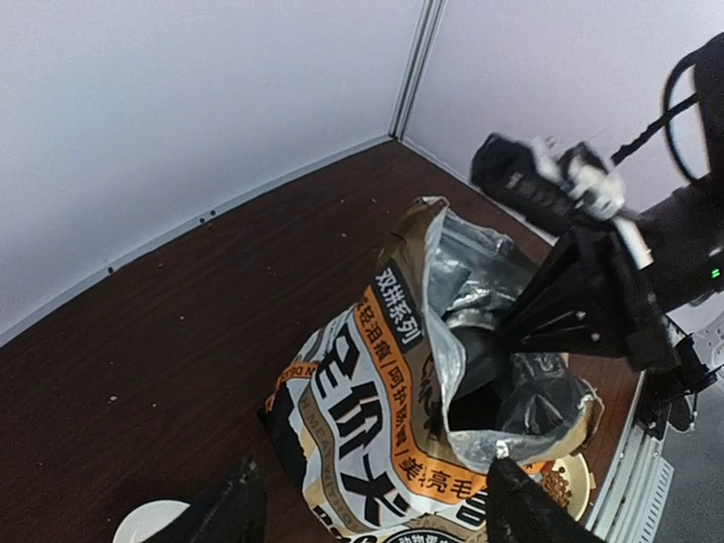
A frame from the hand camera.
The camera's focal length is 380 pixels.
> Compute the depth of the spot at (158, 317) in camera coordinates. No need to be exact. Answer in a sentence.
The spot at (158, 317) sits about 446 mm away.
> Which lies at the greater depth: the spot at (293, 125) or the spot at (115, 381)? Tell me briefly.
Probably the spot at (293, 125).
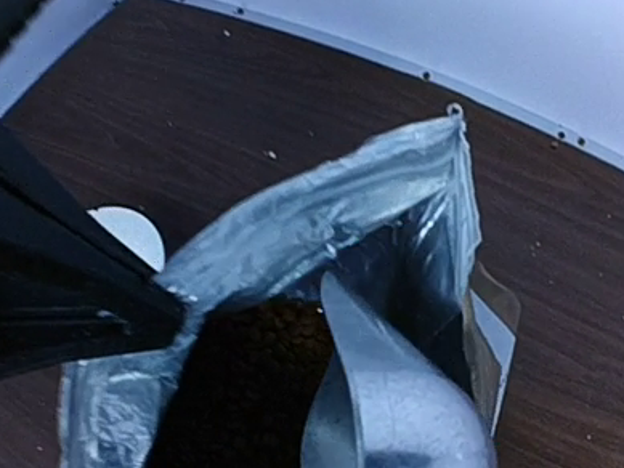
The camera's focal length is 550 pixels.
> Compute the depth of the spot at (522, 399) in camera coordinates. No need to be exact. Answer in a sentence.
The spot at (522, 399) sits about 417 mm away.
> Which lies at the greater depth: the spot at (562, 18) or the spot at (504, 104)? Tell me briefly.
Probably the spot at (504, 104).
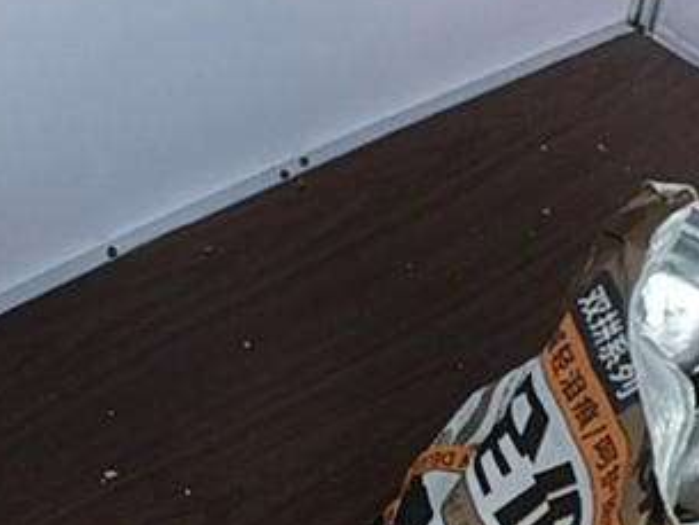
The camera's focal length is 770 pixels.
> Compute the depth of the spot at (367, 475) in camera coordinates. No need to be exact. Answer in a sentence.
The spot at (367, 475) sits about 489 mm away.
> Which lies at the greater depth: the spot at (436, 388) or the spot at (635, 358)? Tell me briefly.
Probably the spot at (436, 388).
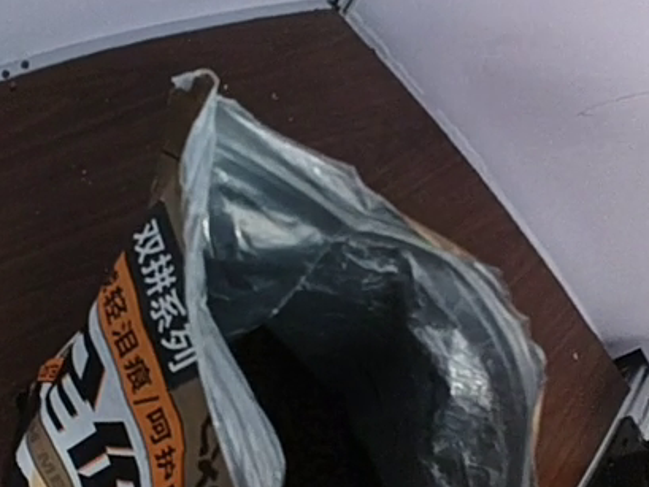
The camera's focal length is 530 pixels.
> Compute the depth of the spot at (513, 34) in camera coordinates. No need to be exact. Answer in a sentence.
The spot at (513, 34) sits about 651 mm away.
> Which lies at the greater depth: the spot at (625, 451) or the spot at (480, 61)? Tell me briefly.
Probably the spot at (480, 61).
